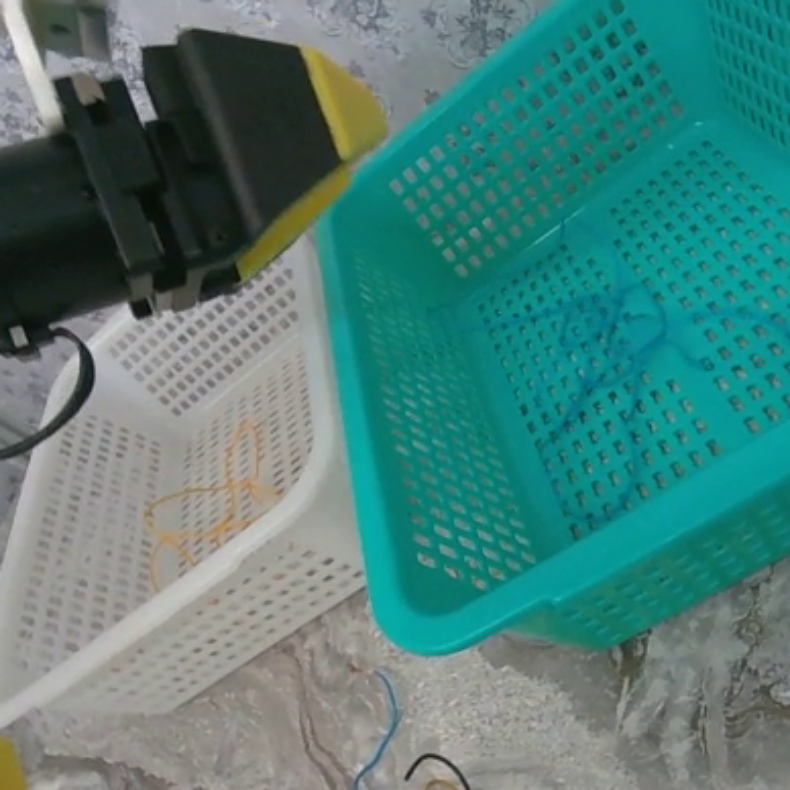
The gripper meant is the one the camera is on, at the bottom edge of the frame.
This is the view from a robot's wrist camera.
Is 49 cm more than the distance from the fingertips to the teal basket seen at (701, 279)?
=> Yes.
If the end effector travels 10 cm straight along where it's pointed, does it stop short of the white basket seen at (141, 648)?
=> Yes.
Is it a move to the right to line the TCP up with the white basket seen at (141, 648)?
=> No.
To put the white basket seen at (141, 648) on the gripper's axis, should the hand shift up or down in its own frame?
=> Down.
